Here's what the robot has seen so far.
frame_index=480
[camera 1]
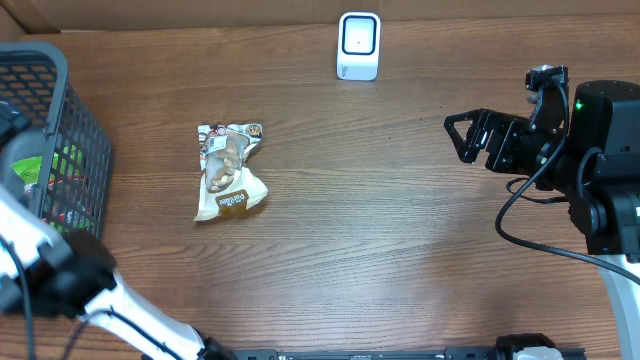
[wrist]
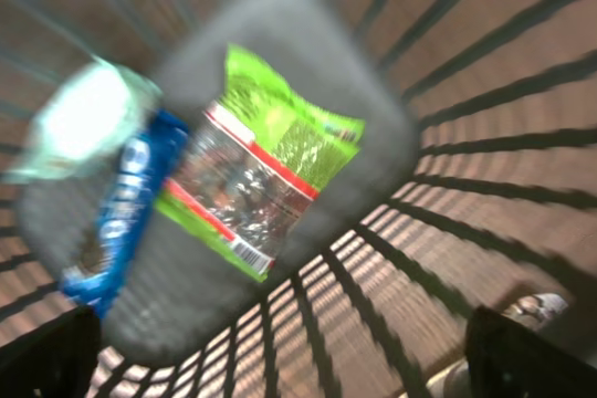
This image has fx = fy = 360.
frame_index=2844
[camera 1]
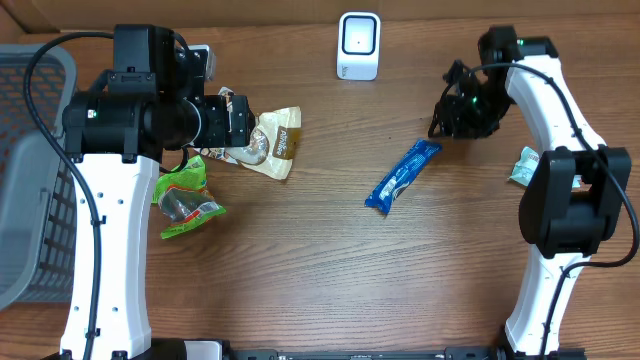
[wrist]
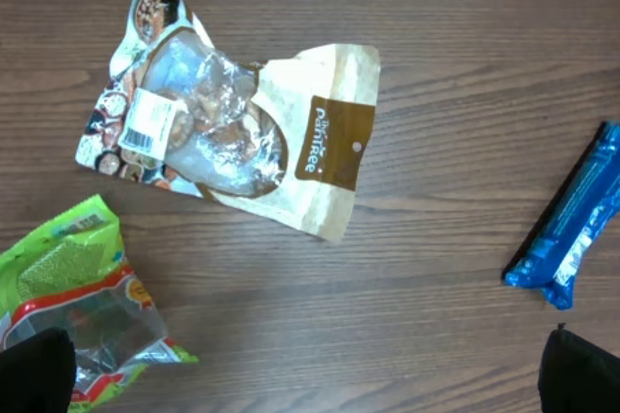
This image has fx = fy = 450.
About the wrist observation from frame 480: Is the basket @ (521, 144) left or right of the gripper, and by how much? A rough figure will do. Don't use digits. one hundred forty-one millimetres right
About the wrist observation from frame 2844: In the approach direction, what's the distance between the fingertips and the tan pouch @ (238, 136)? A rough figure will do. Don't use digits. two hundred seventy millimetres
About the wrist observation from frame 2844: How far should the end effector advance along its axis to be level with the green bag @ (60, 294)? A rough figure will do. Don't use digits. one hundred seventy-four millimetres
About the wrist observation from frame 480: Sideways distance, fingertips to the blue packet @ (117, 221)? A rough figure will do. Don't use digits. one hundred thirty-five millimetres left
